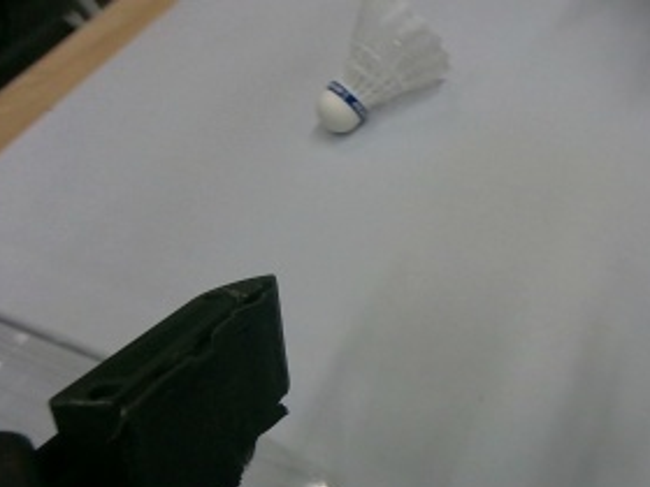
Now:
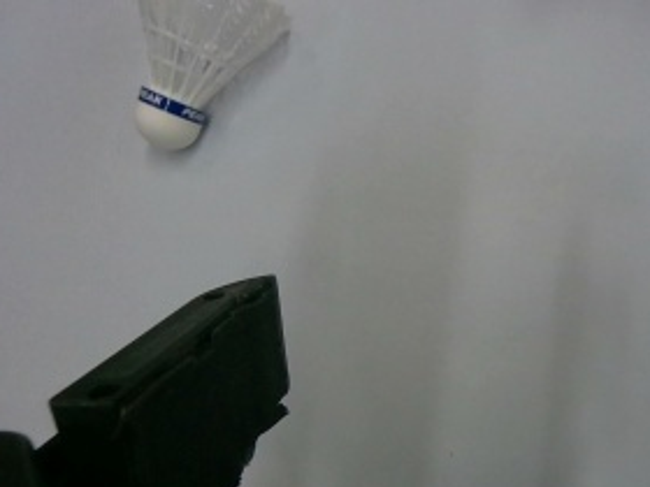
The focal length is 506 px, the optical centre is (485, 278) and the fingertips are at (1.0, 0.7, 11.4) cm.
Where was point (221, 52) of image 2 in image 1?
[396, 72]
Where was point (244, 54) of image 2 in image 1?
[412, 79]
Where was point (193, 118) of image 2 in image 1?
[358, 111]
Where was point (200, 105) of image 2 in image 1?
[367, 105]
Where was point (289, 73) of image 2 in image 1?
[435, 104]
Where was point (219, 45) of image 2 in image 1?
[397, 67]
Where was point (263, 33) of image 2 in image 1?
[430, 68]
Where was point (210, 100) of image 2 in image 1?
[373, 107]
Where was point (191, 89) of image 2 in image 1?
[366, 89]
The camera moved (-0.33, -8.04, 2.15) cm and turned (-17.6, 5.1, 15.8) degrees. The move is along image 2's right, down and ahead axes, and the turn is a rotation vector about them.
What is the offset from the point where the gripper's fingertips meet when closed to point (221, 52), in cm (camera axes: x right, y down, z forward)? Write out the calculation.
In image 1: (396, 72)
Lens distortion: small
Corrected for the turn = (396, 72) rotated by (17.6, -5.1, -15.8) degrees = (237, -100)
Parallax in y = -100 - 52 = -152 px
Pixels from centre = -100 - 278 = -378 px
Depth = (focal length * move down - pixels from centre * move ahead) / parallax = (506 * (-8.04) - (-378) * 2.15) / (-152) = (-4068.24 - (-812.7)) / (-152) = -3255.54 / (-152) = 21.4 cm
Right of the camera: about -11.3 cm
Down from the camera: about -9.7 cm
Offset = (right, down, depth) - fingertips = (-11.3, -9.7, 21.4) - (1.0, 0.7, 11.4) = (-12.3, -10.4, 10.0) cm
Between the fingers? no
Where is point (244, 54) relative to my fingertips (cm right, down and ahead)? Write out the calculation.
In image 1: (412, 79)
Lens distortion: small
Corrected for the turn = (412, 79) rotated by (17.6, -5.1, -15.8) degrees = (259, -95)
Parallax in y = -95 - 54 = -149 px
Pixels from centre = -95 - 278 = -373 px
Depth = (focal length * move down - pixels from centre * move ahead) / parallax = (506 * (-8.04) - (-373) * 2.15) / (-149) = (-4068.24 - (-801.95)) / (-149) = -3266.29 / (-149) = 21.9 cm
Right of the camera = (x - centre x) * depth / focal length = (244 - 485) * 21.9 / 506 = -10.4 cm
Down from the camera = (y - centre y) * depth / focal length = (54 - 278) * 21.9 / 506 = -9.7 cm
Offset = (right, down, depth) - fingertips = (-10.4, -9.7, 21.9) - (1.0, 0.7, 11.4) = (-11.4, -10.4, 10.5) cm
Between the fingers? no
